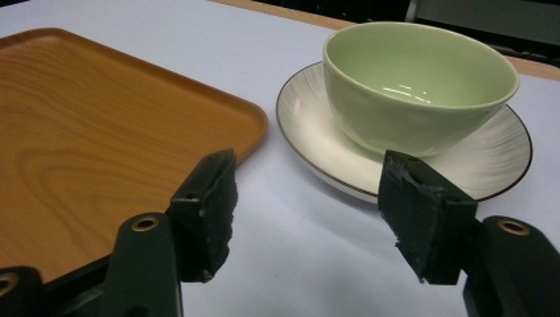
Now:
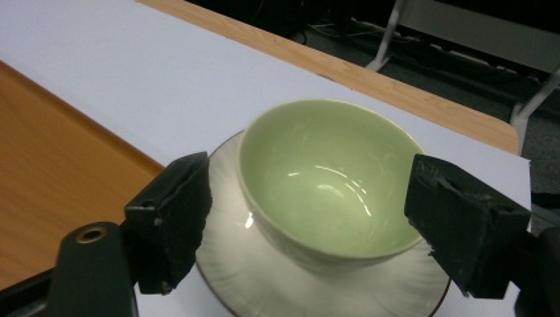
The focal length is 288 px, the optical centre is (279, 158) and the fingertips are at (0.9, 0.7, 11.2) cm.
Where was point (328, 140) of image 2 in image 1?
[393, 61]
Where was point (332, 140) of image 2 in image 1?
[397, 60]
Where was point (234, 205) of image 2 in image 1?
[313, 124]
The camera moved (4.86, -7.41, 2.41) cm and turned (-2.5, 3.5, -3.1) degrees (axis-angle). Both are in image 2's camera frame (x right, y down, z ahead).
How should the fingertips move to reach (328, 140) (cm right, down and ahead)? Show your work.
In image 1: (393, 61)
Lens distortion: small
Without the rotation = (393, 61) rotated by (2.5, -3.5, 3.1) degrees = (380, 55)
Shift in y = 55 − 140 = -85 px
Pixels from centre = 55 − 158 = -103 px
Depth = (focal length × move down − pixels from centre × move ahead) / shift = (288 × (-7.41) − (-103) × 2.41) / (-85) = (-2134.08 − (-248.23)) / (-85) = -1885.85 / (-85) = 22.2 cm
Right of the camera = (x − centre x) × depth / focal length = (328 − 279) × 22.2 / 288 = 3.8 cm
Down from the camera = (y − centre y) × depth / focal length = (140 − 158) × 22.2 / 288 = -1.4 cm
From the fingertips = (right, down, depth) − fingertips = (3.8, -1.4, 22.2) − (0.9, 0.7, 11.2) = (2.9, -2.1, 11.0) cm
Between the fingers? no
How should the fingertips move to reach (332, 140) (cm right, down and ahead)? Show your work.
In image 1: (397, 60)
Lens distortion: small
Without the rotation = (397, 60) rotated by (2.5, -3.5, 3.1) degrees = (384, 54)
Shift in y = 54 − 140 = -86 px
Pixels from centre = 54 − 158 = -104 px
Depth = (focal length × move down − pixels from centre × move ahead) / shift = (288 × (-7.41) − (-104) × 2.41) / (-86) = (-2134.08 − (-250.64)) / (-86) = -1883.44 / (-86) = 21.9 cm
Right of the camera = (x − centre x) × depth / focal length = (332 − 279) × 21.9 / 288 = 4.0 cm
Down from the camera = (y − centre y) × depth / focal length = (140 − 158) × 21.9 / 288 = -1.4 cm
From the fingertips = (right, down, depth) − fingertips = (4.0, -1.4, 21.9) − (0.9, 0.7, 11.2) = (3.1, -2.1, 10.7) cm
Between the fingers? no
